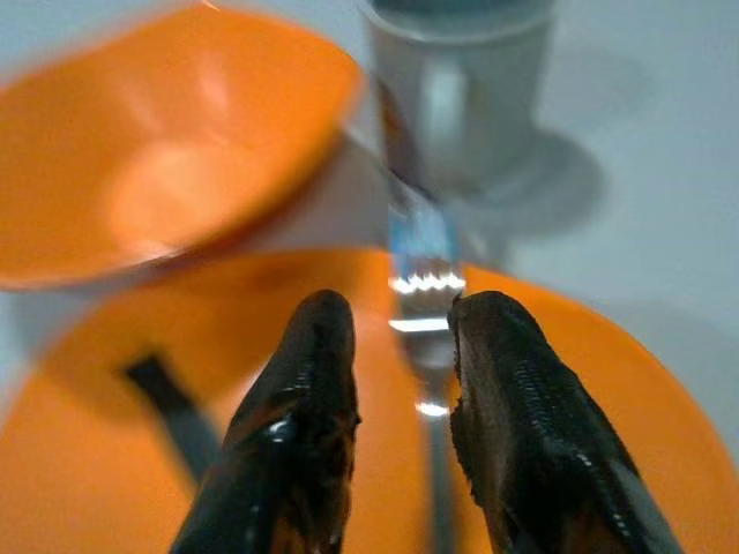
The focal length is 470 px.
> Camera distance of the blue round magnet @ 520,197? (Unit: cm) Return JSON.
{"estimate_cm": null}
> Estimate depth: the fork @ 425,289. (Unit: cm) Return JSON.
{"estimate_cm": 18.4}
